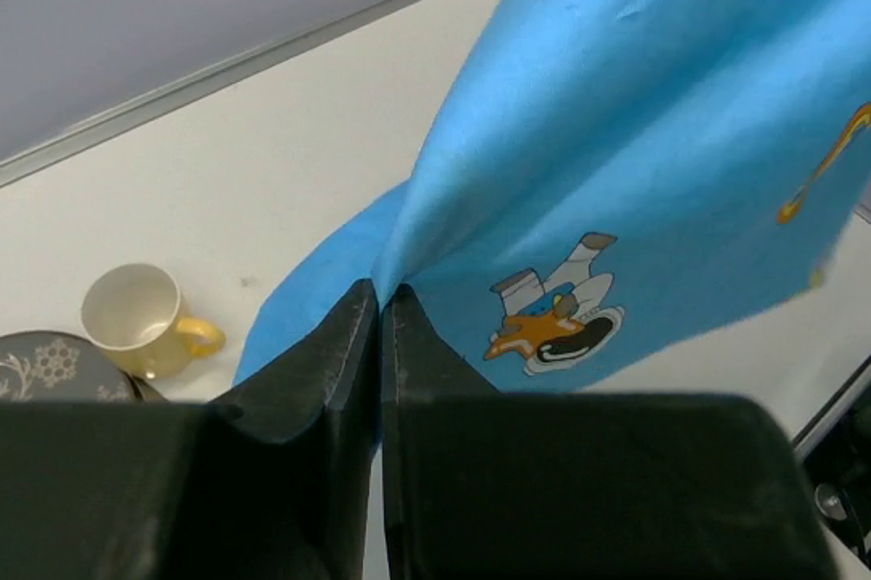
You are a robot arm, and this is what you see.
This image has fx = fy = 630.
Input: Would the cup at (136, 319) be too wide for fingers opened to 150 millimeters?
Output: nope
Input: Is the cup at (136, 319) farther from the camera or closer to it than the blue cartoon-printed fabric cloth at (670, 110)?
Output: farther
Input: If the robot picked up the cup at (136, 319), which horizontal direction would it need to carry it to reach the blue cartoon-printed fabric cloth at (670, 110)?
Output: right
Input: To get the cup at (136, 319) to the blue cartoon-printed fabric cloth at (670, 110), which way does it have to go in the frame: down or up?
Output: up
